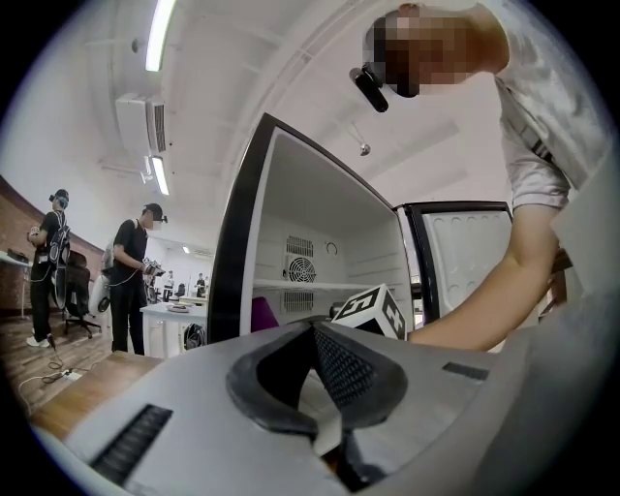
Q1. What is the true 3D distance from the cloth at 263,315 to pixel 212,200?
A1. 477 cm

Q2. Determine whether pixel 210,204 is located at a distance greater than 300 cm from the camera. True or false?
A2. true

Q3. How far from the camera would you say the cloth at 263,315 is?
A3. 20 cm

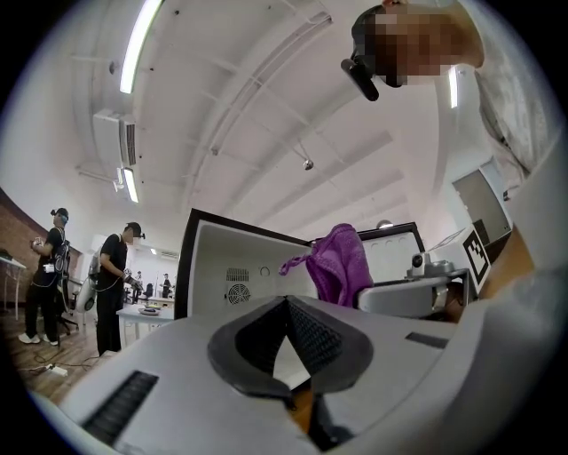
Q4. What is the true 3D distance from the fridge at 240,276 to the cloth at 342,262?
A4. 45 cm

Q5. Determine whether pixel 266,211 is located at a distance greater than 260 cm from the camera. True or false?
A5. true

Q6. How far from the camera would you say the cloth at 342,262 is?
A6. 14 cm

